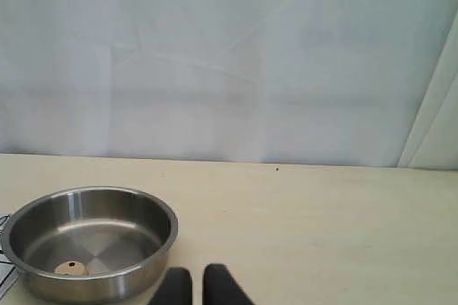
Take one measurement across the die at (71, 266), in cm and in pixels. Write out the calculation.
True size ≈ 2.7 cm
Opposite edges: (58, 266), (86, 268)
Apparent size = √((86 − 58)² + (268 − 266)²) = 28 px
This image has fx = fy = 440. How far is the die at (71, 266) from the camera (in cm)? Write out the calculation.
Depth = focal length × true size / apparent size = 440 × 2.7 / 28 = 42.4 cm
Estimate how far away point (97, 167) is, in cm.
69.2
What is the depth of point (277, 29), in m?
0.622
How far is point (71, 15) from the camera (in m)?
0.622
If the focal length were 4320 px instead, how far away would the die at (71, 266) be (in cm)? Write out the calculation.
Depth = focal length × true size / apparent size = 4320 × 2.7 / 28 = 416.6 cm
